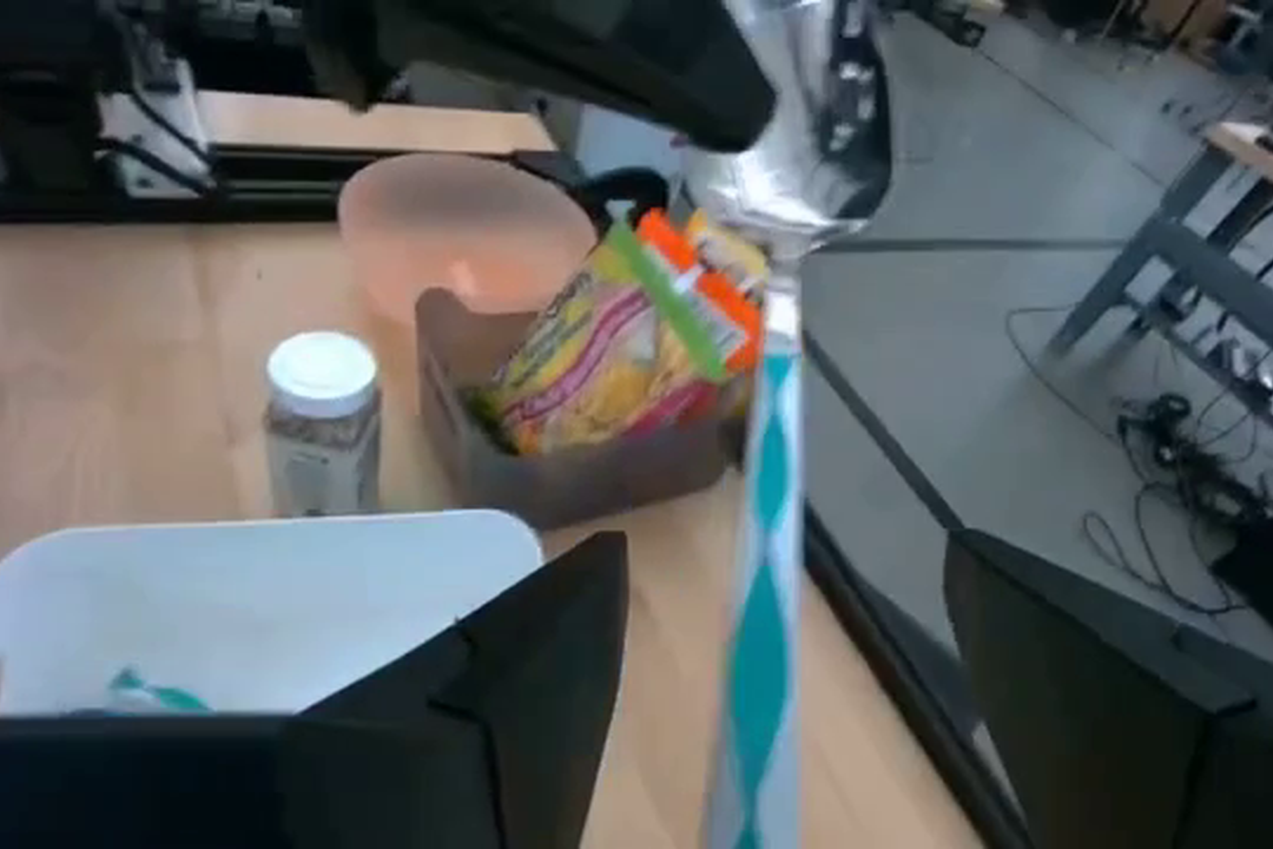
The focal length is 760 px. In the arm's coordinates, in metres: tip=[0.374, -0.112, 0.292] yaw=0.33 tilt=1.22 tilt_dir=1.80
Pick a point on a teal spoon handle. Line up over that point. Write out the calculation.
Teal spoon handle: pixel (764, 588)
Spot straight below the gripper: (783, 560)
Offset right in the picture ≈ -0.002 m
Offset up in the picture ≈ -0.005 m
Picture right, in the arm's axes = (cos(yaw), sin(yaw)) = (cos(0.33), sin(0.33)) = (0.946, 0.324)
Picture up, in the arm's axes = (-sin(yaw), cos(yaw)) = (-0.324, 0.946)
Move = offset right × picture right + offset up × picture up = -0.002 × (0.946, 0.324) + (-0.005) × (-0.324, 0.946) = (0.000, -0.005) m
Target = tip + move = (0.374, -0.112) + (0.000, -0.005) = (0.374, -0.117) m
Distance to move = √(0.000² + (-0.005)²) = 0.005 m
Already lined up (within 0.02 m)? 0.005 < 0.02, so yes
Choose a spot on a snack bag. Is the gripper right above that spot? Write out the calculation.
Snack bag: pixel (614, 343)
Spot straight below the gripper: (783, 560)
Offset right in the picture ≈ -0.018 m
Offset up in the picture ≈ 0.286 m
Picture right, in the arm's axes = (cos(yaw), sin(yaw)) = (cos(0.33), sin(0.33)) = (0.946, 0.324)
Picture up, in the arm's axes = (-sin(yaw), cos(yaw)) = (-0.324, 0.946)
Move = offset right × picture right + offset up × picture up = -0.018 × (0.946, 0.324) + 0.286 × (-0.324, 0.946) = (-0.110, 0.265) m
Target = tip + move = (0.374, -0.112) + (-0.110, 0.265) = (0.264, 0.153) m
Distance to move = √((-0.110)² + 0.265²) = 0.287 m
Lined up (within 0.02 m)? 0.287 ≥ 0.02, so no
